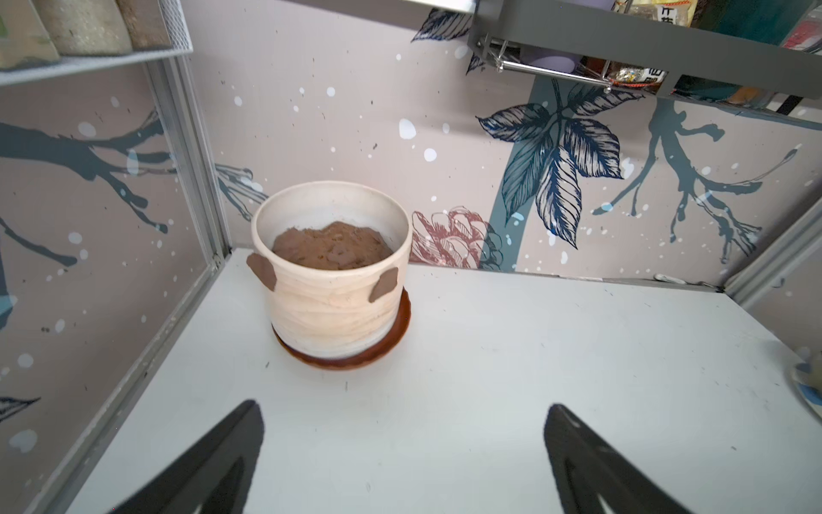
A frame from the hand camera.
Robot, how far forward along the gripper's pointing direction is the ceramic pot at (332, 311) from your fingertips, in centimetres? Answer: 19.9
left shift needed to align gripper with the ceramic pot at (332, 311)? Answer: yes
Tell the distance of the fingers tips to the brown saucer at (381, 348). I need it in centimetres. Answer: 34.3
